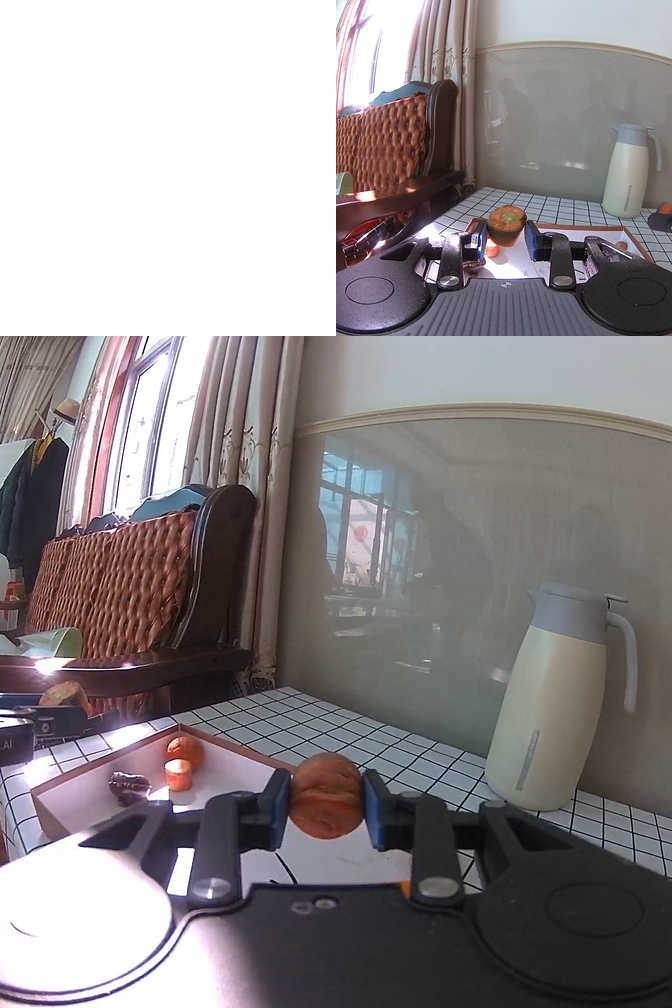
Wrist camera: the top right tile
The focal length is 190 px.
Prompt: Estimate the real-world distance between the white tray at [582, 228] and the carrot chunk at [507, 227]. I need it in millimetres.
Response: ~285 mm

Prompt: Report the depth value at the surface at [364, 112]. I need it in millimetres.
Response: ~762 mm

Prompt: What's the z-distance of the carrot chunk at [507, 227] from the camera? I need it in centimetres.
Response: ~13.8 cm

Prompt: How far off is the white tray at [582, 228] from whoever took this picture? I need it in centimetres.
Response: ~36.2 cm

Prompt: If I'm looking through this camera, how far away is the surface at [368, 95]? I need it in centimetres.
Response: ~108.3 cm

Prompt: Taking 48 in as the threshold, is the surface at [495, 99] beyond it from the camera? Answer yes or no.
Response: no

